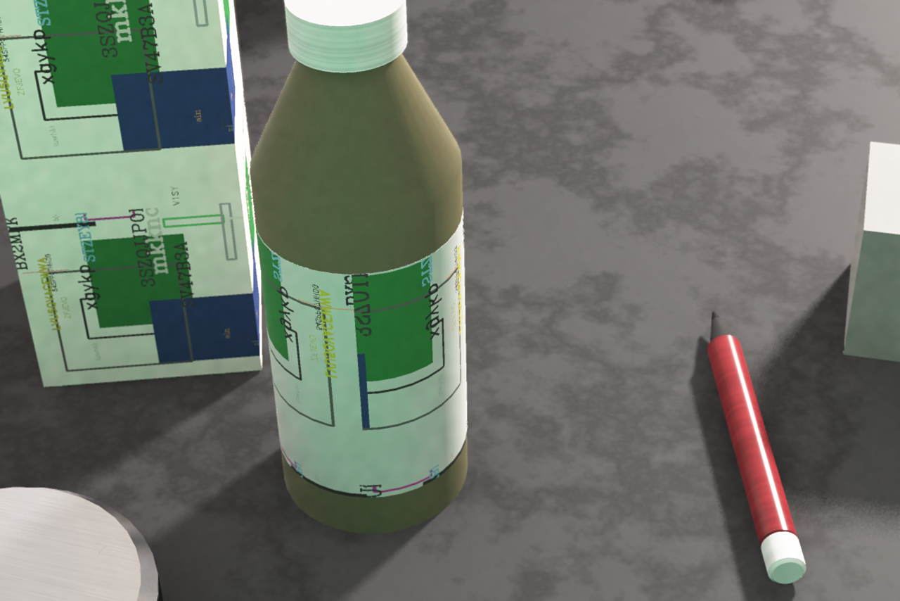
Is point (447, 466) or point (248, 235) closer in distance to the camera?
point (447, 466)

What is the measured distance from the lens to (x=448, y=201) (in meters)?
0.441

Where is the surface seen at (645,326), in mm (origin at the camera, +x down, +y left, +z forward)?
(9, -66, 569)

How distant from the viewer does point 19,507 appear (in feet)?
1.509

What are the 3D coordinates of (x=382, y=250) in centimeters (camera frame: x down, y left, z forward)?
(-1.3, 1.7, 43.4)

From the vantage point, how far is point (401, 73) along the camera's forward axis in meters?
0.427

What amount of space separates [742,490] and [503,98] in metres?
0.233

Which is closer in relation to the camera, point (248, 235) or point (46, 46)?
point (46, 46)

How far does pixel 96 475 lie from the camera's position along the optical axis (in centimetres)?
51.9

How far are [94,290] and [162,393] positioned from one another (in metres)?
0.043

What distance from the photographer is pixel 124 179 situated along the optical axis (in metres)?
0.503

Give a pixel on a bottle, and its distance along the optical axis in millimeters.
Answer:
(362, 274), 437 millimeters

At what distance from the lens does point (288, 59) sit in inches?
28.01

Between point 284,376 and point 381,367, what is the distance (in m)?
0.032

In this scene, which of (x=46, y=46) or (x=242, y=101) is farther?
(x=242, y=101)

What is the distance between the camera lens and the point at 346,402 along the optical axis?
1.528 ft

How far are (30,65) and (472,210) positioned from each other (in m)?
0.197

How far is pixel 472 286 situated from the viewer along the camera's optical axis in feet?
1.931
